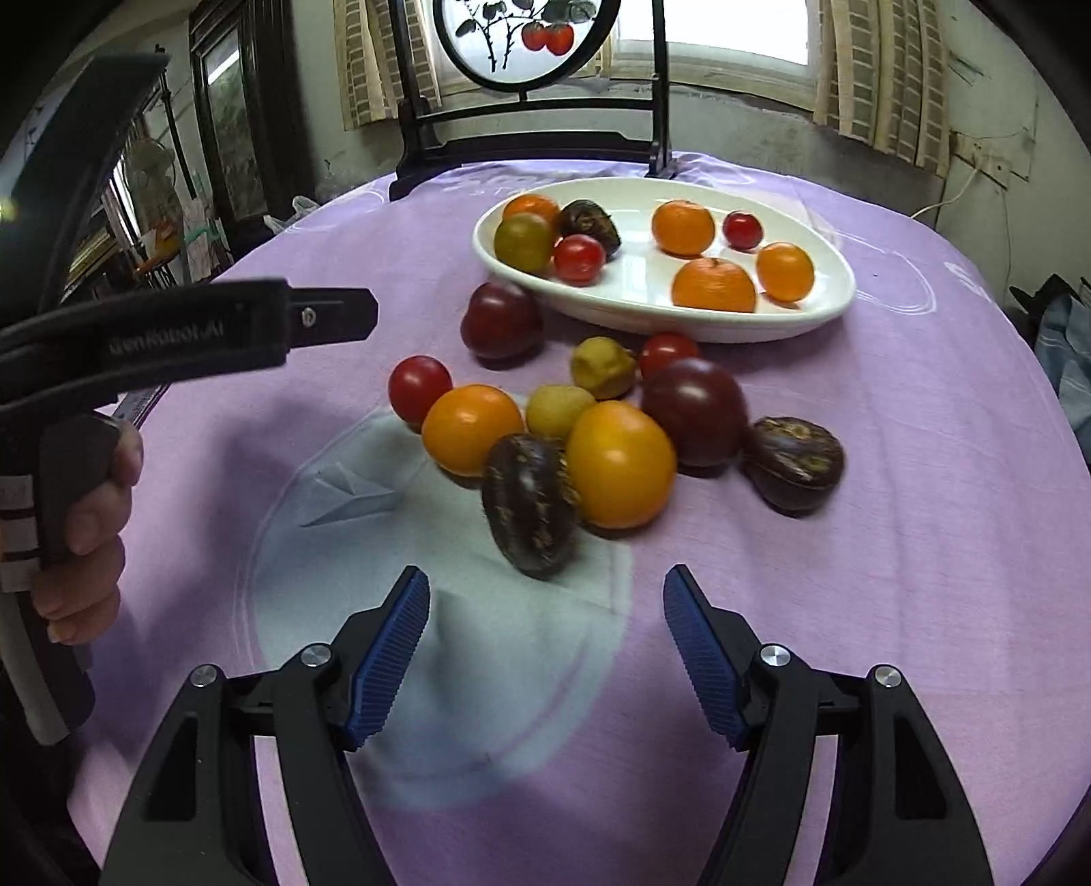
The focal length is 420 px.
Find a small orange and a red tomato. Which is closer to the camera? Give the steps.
Small orange: pixel (468, 420), depth ≈ 14.5 cm
Red tomato: pixel (418, 382), depth ≈ 16.7 cm
Comparison: 14.5 < 16.7
Closer: small orange
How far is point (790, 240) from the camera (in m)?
0.26
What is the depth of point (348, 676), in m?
0.07
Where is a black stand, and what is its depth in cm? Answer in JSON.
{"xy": [426, 158], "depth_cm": 47.4}
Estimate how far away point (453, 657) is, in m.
0.12
